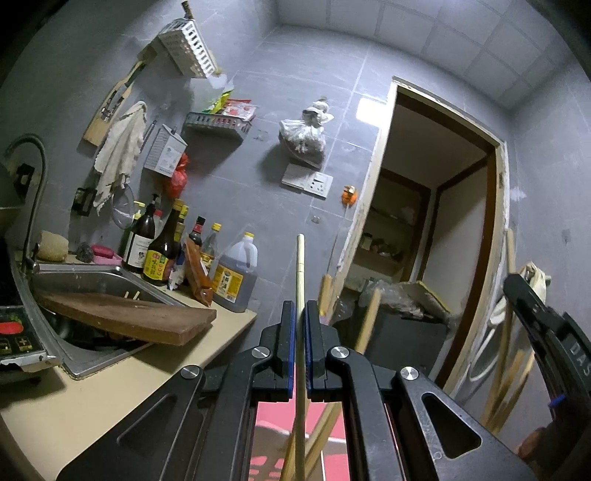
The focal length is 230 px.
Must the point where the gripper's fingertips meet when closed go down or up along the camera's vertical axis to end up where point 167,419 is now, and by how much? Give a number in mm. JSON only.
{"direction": "down", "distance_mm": 17}

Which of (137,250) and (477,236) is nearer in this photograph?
(137,250)

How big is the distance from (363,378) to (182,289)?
737 mm

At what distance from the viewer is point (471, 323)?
0.780 metres

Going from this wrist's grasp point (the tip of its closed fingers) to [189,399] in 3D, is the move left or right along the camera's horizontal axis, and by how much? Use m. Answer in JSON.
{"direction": "left", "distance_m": 0.032}

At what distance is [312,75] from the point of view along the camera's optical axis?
2.756 feet

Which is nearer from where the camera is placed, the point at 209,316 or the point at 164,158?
the point at 209,316

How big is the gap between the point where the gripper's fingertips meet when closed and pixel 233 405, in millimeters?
81

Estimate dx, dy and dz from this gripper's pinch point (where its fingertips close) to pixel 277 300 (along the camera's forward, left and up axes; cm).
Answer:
(64.7, 6.7, -14.2)

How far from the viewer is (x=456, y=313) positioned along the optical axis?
43.01 inches

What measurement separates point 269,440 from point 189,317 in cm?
26.0

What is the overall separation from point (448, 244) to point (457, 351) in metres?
0.971

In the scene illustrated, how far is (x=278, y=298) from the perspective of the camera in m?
0.778

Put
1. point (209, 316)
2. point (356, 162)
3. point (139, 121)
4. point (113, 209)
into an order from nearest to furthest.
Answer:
point (209, 316)
point (139, 121)
point (113, 209)
point (356, 162)

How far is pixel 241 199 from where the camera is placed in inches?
31.76

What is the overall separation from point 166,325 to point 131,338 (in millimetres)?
84

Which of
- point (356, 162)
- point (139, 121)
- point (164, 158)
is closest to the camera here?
point (139, 121)

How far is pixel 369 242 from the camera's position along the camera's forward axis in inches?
82.41

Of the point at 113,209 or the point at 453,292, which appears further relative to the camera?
the point at 453,292

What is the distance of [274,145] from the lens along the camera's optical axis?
81.7 centimetres

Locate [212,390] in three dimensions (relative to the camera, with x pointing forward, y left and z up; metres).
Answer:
(0.061, 0.028, -0.047)

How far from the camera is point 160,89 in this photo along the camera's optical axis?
0.519m

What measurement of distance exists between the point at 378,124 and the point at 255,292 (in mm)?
842

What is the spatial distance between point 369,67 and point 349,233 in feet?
2.942

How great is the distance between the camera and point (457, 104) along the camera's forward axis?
2.634ft

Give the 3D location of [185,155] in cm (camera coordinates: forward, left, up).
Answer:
(75.0, 43.1, 36.3)

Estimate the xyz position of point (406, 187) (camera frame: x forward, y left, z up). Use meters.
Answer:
(2.093, -1.134, 0.649)
